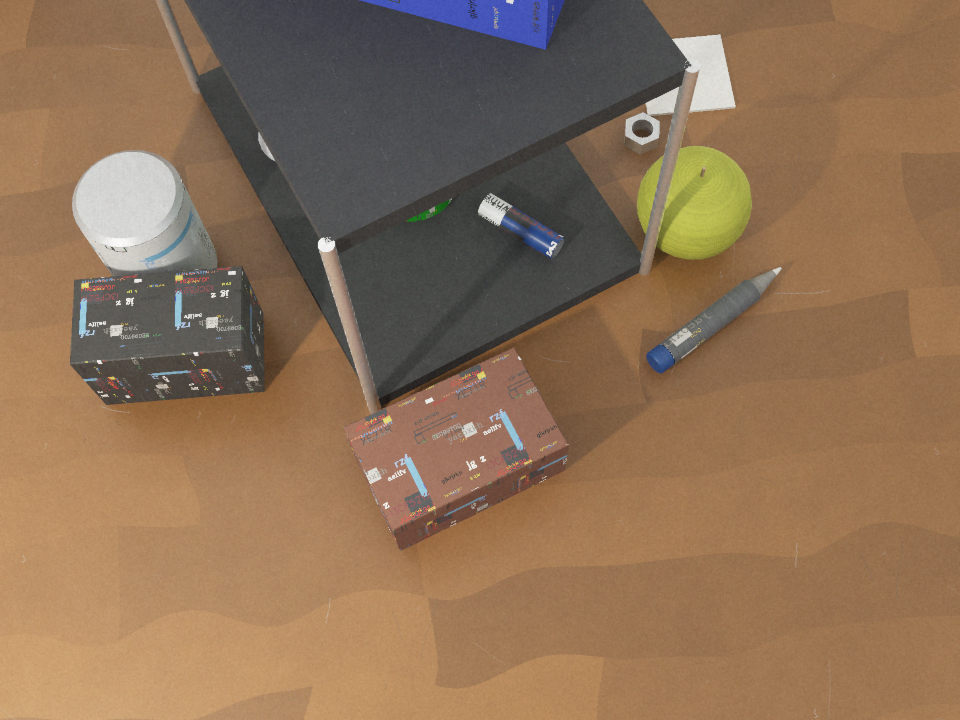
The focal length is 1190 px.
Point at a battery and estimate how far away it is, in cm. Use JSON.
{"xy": [521, 226], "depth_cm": 86.3}
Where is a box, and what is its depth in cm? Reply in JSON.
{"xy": [168, 335], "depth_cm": 78.5}
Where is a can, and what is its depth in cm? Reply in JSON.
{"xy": [141, 216], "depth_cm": 78.4}
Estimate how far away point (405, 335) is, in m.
0.851
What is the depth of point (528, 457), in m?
0.770
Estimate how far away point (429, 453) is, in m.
0.772
